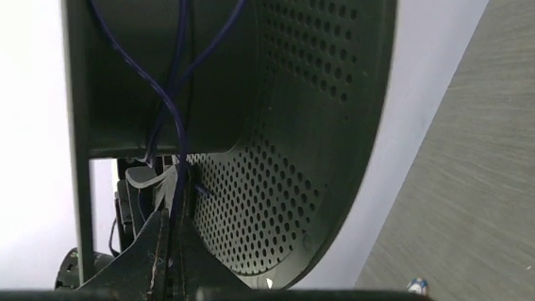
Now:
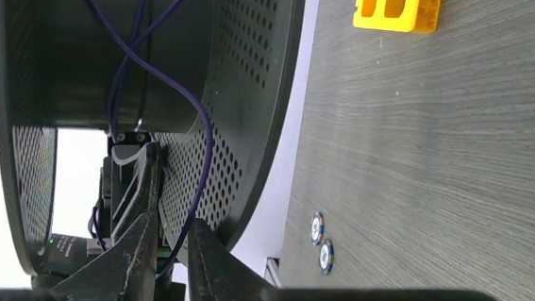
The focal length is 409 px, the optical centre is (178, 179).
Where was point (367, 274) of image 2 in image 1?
out of view
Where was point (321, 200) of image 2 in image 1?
[426, 265]
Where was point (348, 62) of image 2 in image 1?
[512, 123]
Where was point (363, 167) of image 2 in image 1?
[516, 256]
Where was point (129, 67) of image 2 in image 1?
moved
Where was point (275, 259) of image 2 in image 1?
hidden
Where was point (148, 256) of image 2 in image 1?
on the gripper
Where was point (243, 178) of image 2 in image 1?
moved
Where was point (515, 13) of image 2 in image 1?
out of view
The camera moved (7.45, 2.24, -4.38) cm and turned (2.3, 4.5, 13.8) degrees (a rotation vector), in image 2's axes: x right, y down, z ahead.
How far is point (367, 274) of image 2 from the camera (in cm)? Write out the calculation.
Same point in image 1: out of view, so can't triangulate
Estimated depth ~ 35.0 cm
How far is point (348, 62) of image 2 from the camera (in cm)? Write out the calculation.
Same point in image 1: (512, 123)
Lens distortion: small
Corrected for the turn = (512, 123) rotated by (-2.3, -4.5, -13.8) degrees = (440, 73)
Disparity in x = 440 - 348 = 92 px
Pixels from centre = 440 - 178 = 262 px
Depth = (focal length * move right - pixels from centre * move ahead) / disparity = (409 * 7.45 - 262 * (-4.38)) / 92 = (3047.05 - (-1147.56)) / 92 = 4194.61 / 92 = 45.6 cm
